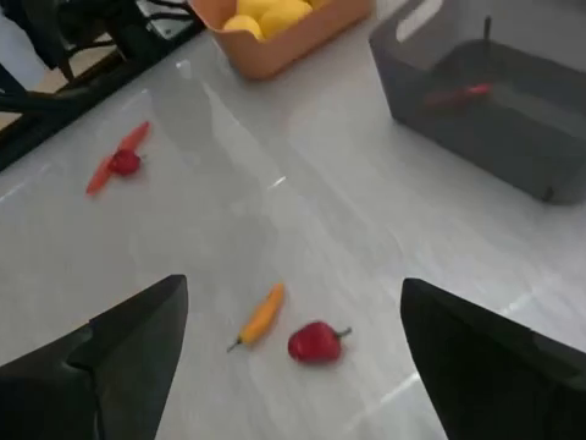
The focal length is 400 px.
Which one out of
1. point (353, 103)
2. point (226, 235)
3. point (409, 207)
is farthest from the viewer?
point (353, 103)

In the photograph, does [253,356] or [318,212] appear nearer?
[253,356]

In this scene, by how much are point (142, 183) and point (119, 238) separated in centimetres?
7.1

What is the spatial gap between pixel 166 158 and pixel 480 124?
0.322 m

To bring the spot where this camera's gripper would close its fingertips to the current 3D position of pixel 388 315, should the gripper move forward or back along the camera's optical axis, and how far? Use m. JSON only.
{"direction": "forward", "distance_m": 0.185}

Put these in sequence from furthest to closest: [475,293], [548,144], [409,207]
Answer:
[409,207] > [475,293] > [548,144]

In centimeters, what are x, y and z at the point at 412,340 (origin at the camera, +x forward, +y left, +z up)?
(10.2, -3.0, -3.0)

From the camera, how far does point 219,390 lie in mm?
298

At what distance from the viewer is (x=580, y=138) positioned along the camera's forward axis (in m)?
0.233

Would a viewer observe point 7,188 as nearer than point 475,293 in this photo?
No

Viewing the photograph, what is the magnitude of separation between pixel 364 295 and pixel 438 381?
21.8 centimetres

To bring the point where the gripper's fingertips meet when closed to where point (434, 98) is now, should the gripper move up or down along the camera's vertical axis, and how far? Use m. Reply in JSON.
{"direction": "up", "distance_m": 0.109}

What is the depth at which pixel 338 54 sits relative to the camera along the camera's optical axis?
45.5cm

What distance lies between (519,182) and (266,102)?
0.265 meters

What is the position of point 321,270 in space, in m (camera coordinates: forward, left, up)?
(0.326, -0.023, -0.041)

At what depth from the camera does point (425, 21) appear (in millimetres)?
358

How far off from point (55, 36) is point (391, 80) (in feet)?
0.864

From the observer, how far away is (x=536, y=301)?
0.274 meters

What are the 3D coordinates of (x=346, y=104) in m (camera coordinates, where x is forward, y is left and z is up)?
(0.412, -0.053, 0.118)

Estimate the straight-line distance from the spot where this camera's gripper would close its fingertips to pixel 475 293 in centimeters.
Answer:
21.9

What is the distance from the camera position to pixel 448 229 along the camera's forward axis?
0.316 m

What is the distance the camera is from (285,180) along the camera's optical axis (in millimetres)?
384

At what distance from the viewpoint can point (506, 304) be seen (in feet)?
0.913

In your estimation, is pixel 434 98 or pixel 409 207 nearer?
pixel 434 98

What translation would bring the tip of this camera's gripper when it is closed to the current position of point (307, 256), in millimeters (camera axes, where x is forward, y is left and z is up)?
(227, -10, -11)

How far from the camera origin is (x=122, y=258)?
392 mm

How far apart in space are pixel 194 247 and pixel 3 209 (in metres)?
0.319
